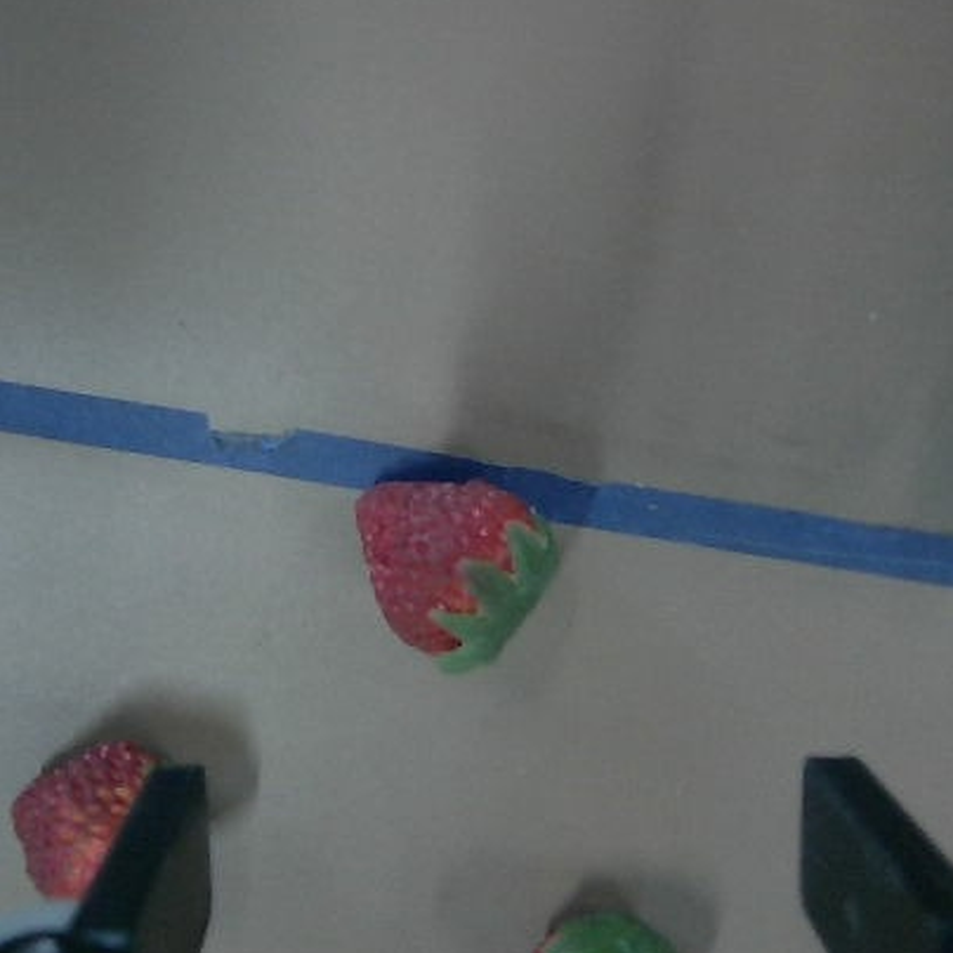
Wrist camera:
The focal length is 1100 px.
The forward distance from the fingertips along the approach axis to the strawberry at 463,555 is 20 millimetres.
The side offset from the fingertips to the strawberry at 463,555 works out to 5 millimetres left.
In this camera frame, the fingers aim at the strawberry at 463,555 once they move up.
